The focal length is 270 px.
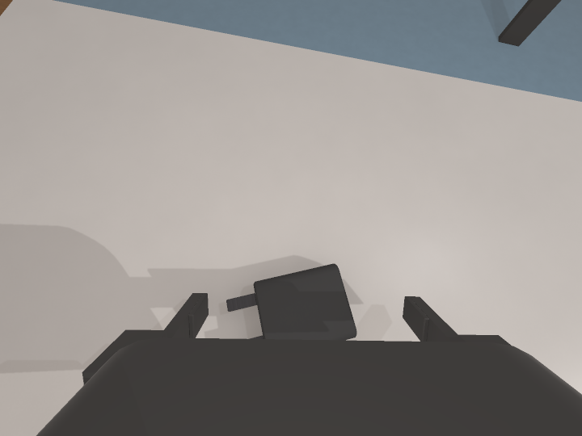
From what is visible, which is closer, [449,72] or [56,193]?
[56,193]

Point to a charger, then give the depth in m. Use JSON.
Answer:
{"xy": [301, 306], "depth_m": 0.141}

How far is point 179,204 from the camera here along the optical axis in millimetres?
170

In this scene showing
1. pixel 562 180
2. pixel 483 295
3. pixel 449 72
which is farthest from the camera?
pixel 449 72

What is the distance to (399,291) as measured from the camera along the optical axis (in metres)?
0.161

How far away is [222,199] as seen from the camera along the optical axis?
6.83 inches

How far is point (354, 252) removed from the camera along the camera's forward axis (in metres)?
0.167

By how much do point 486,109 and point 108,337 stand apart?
30.1cm

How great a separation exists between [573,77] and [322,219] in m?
2.244

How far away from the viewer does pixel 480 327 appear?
15.7 cm

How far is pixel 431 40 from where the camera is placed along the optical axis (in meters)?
1.560

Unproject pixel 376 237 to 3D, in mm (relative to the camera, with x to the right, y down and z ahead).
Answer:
(54, 13, 172)

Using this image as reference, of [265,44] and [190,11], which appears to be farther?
[190,11]

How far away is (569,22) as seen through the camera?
1.700 metres

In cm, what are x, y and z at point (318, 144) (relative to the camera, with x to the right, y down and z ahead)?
(2.0, -5.3, 19.2)

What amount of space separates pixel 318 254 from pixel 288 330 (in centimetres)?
4.9

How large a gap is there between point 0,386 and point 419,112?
0.303 meters

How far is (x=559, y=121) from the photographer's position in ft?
0.703
